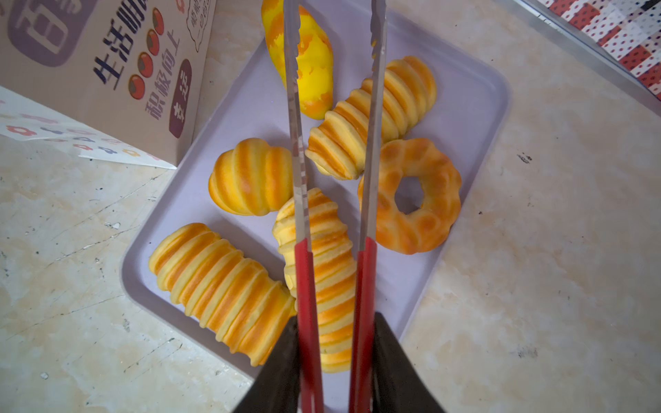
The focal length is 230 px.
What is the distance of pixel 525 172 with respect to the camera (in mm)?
257

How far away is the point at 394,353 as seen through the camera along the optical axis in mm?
64

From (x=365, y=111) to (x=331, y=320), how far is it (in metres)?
0.173

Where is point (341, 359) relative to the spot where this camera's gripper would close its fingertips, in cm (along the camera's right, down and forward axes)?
(0.6, 6.6, 8.8)

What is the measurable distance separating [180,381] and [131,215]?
0.162 metres

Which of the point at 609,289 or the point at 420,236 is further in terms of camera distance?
the point at 609,289

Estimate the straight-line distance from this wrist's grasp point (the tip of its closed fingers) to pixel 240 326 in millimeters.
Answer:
130

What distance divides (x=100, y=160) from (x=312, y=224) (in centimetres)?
24.4

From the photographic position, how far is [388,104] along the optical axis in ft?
0.712

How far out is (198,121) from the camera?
0.255 metres

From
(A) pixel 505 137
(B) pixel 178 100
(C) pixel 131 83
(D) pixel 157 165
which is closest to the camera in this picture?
(C) pixel 131 83

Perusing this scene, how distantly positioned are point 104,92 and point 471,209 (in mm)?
320

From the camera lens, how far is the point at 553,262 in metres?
0.246

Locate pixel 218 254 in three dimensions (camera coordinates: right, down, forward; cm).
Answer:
(-10.2, 4.3, 20.2)

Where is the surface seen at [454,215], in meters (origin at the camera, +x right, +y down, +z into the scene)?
(0.116, 0.013, 0.224)

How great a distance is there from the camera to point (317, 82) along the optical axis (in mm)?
226

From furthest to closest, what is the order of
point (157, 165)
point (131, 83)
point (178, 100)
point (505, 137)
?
point (505, 137) → point (157, 165) → point (178, 100) → point (131, 83)

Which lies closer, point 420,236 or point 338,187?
point 420,236

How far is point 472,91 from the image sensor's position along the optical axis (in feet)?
0.862

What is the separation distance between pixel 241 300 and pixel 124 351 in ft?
0.477

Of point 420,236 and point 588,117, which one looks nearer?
point 420,236

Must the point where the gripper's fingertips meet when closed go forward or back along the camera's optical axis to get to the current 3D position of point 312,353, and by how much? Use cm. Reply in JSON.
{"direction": "back", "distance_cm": 2.1}

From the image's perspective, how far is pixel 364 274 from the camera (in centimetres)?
8.3

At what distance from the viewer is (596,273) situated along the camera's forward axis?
246 mm

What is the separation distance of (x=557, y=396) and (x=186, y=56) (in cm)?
47.7

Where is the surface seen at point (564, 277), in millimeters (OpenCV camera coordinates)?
(242, 75, 245)

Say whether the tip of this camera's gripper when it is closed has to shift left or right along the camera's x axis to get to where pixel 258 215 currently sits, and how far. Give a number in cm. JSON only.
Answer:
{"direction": "left", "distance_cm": 7.2}
